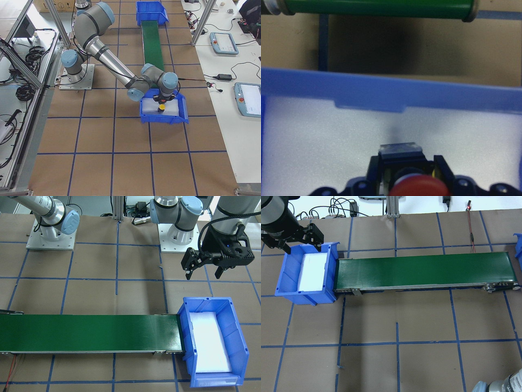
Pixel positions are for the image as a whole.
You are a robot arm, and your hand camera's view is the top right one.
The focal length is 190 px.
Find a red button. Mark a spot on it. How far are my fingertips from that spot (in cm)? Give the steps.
Where the fingertips would meet: pixel (406, 166), depth ~ 16.0 cm
Red button: pixel (417, 184), depth ~ 11.8 cm
Forward = object depth - fingertip depth = 11.8 - 16.0 = -4.2 cm
Right of the fingertips ~ 0.4 cm
Down from the fingertips ~ -0.4 cm
Distance = sqrt(forward**2 + right**2 + down**2) = sqrt((-4.2)**2 + 0.4**2 + (-0.4)**2) = 4.2 cm
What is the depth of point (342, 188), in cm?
19.9
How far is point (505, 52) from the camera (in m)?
0.225
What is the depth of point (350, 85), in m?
0.080
